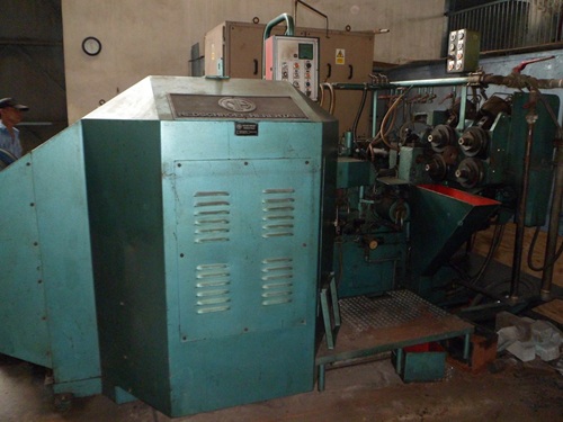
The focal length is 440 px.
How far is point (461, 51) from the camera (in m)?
2.876
